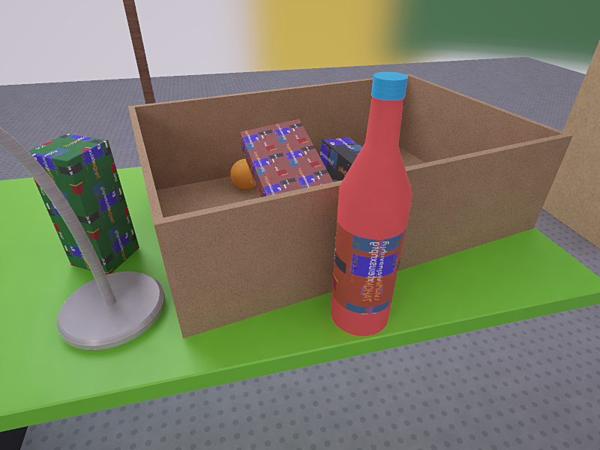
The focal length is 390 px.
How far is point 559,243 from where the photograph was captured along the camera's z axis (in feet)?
6.243

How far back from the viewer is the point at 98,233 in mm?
534

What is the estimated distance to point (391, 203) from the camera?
37.5cm

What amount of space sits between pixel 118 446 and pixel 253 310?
0.921 metres

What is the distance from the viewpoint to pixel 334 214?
18.40 inches

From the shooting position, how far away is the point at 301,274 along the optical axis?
1.643 feet

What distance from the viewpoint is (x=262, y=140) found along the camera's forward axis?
58.4cm

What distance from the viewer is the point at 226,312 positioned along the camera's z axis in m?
0.482

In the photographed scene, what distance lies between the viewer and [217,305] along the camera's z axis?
470 mm

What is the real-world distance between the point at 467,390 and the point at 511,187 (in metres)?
0.922

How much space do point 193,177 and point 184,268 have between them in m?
0.407

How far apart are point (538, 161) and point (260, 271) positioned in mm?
445

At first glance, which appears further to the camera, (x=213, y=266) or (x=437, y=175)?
(x=437, y=175)

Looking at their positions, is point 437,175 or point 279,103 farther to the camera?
point 279,103

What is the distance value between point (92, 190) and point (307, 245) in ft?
0.961

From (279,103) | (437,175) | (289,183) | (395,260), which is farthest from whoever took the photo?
(279,103)

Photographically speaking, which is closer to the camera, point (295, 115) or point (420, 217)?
point (420, 217)

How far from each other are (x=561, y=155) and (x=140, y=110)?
2.278 ft

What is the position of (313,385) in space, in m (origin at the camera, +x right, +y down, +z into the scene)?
(0.045, 0.524, 1.266)

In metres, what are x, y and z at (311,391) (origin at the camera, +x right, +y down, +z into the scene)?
(0.037, 0.537, 1.246)

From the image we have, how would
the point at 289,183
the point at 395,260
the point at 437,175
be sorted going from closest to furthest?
the point at 395,260, the point at 437,175, the point at 289,183

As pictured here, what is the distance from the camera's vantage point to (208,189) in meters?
0.776

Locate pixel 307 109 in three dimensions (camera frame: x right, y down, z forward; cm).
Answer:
(1.7, -24.2, 81.3)
